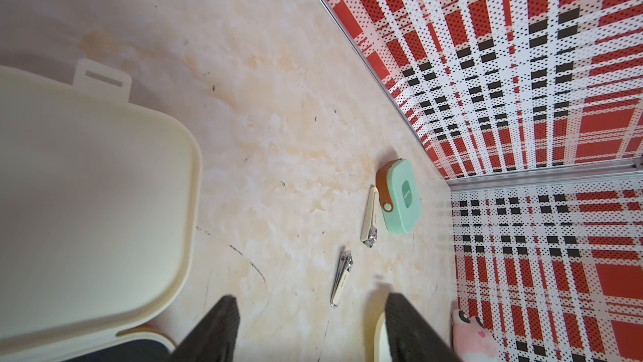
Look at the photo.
Operator: Which side of the frame should the arm head for if it wants to touch the lid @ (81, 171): right or left?
Robot: left
Operator: Which side edge of the image, right or left, would the lid reach first if pushed sideways along the shortest route out?
Robot: left
